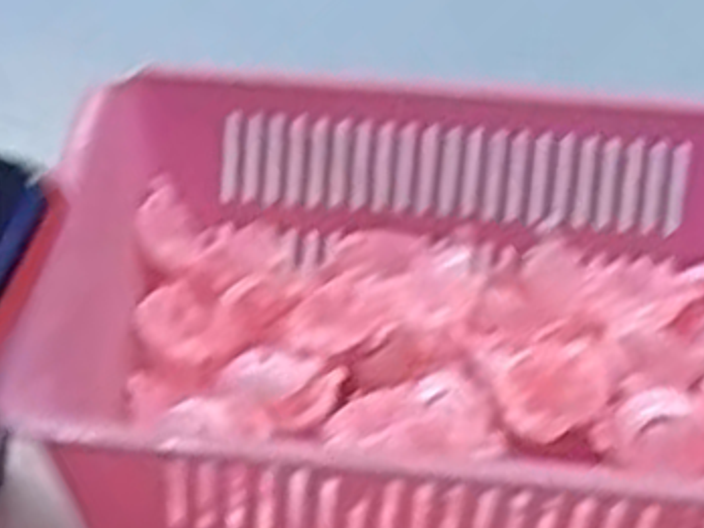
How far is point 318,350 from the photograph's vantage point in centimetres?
53.3

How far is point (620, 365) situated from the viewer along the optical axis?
0.532 metres

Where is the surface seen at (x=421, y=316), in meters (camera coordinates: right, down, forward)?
(0.023, 0.018, 0.530)

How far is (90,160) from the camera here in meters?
0.528

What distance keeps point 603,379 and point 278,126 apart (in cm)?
14.5

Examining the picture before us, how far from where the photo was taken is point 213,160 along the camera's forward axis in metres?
0.567

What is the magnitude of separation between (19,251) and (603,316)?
0.224 metres

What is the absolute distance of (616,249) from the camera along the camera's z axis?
1.874ft

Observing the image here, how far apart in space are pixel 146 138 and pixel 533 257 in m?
0.149

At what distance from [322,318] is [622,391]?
10.4 centimetres

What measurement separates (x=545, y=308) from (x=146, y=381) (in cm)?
15.1

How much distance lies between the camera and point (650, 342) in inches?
21.07

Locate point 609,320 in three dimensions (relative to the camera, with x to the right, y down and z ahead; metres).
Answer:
(0.089, 0.019, 0.548)

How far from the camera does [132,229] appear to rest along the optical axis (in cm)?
54.0

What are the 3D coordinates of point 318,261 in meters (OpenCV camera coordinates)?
(-0.013, -0.001, 0.571)

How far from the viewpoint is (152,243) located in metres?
0.540

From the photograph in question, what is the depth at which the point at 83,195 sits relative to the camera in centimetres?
51.9

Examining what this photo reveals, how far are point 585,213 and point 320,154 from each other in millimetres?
99
